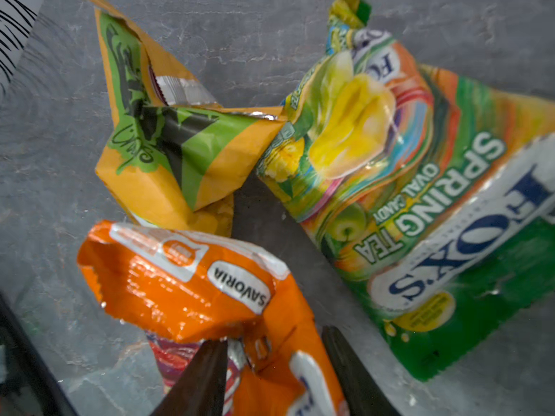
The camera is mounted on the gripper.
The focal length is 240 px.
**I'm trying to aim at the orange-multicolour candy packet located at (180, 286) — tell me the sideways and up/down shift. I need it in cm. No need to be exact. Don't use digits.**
Left three centimetres; up three centimetres.

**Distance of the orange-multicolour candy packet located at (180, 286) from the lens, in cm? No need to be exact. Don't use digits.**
Seven centimetres.

